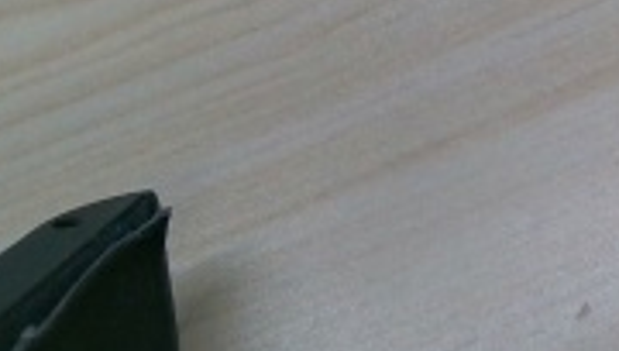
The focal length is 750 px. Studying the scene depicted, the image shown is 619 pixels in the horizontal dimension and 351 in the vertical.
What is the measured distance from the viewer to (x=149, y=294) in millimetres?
89

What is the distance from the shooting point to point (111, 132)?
0.427ft

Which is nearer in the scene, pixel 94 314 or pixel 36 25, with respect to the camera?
pixel 94 314

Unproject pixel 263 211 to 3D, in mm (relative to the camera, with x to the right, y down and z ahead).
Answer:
(-7, 6, 121)

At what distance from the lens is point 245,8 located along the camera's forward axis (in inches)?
5.31

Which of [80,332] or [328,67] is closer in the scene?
[80,332]

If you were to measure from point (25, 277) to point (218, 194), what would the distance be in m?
0.050

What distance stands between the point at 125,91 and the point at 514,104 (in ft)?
0.212

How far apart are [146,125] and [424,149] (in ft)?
0.150

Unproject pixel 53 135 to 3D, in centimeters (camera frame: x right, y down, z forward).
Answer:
(-4.0, -0.6, 13.2)

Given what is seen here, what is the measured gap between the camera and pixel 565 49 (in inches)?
4.82

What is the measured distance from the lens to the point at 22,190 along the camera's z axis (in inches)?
5.07

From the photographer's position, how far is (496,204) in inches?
4.53

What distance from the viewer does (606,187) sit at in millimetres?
113

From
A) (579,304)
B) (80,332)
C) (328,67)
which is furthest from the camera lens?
(328,67)

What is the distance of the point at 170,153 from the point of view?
127mm

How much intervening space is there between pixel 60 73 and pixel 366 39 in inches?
2.03

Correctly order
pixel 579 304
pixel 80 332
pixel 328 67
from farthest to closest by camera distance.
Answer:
pixel 328 67 → pixel 579 304 → pixel 80 332

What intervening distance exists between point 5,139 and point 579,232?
3.69 inches

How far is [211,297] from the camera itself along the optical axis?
4.62 inches

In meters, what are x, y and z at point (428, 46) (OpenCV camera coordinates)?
(0.021, -0.022, 0.127)
